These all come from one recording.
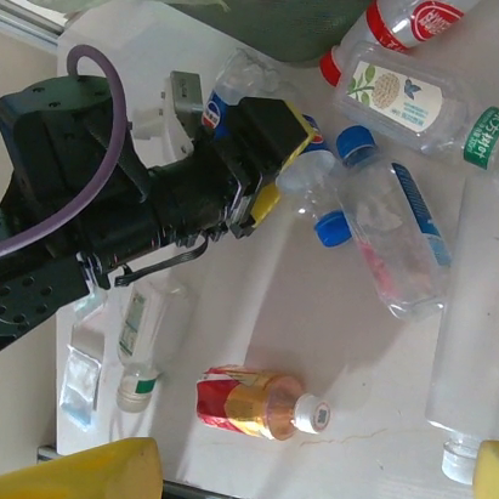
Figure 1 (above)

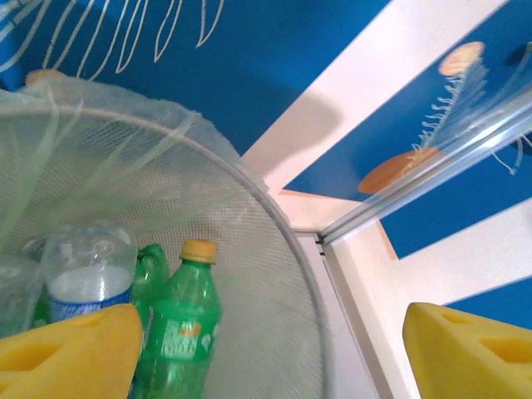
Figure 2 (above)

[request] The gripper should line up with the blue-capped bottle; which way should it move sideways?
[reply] left
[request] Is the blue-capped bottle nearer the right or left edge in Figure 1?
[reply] right
